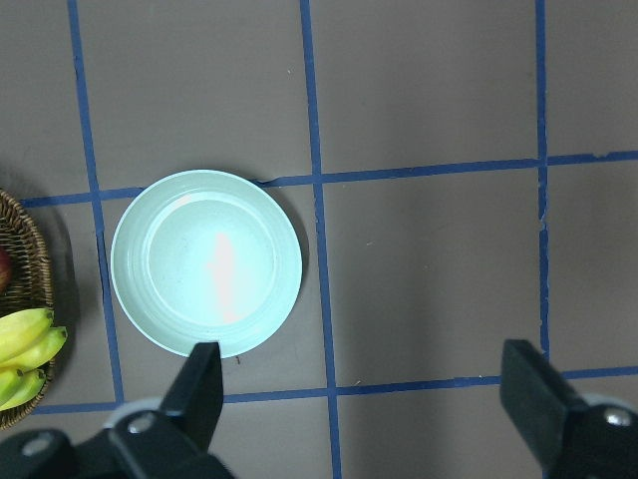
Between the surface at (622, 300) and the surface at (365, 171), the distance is 316mm.
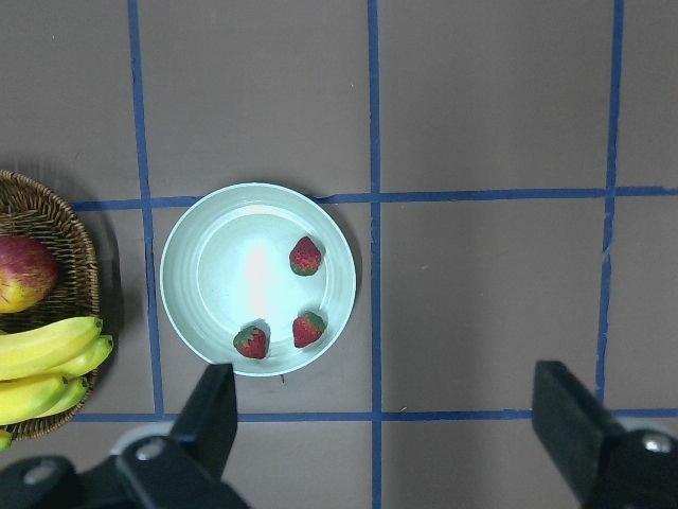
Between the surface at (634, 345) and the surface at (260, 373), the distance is 393mm.
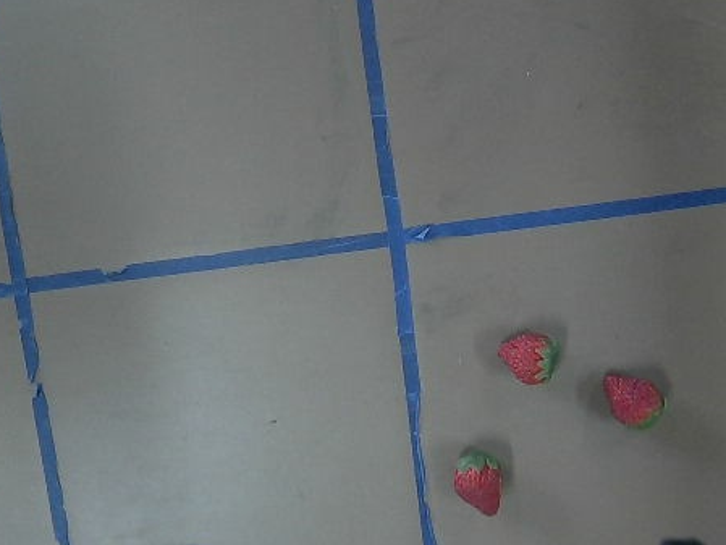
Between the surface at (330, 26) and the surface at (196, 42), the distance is 84mm.
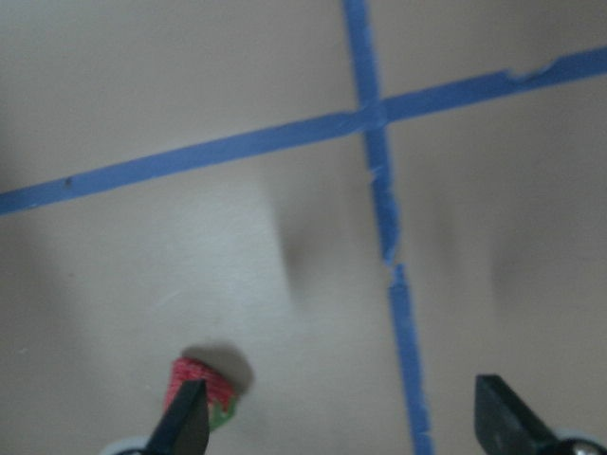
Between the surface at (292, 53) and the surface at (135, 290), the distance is 128mm.
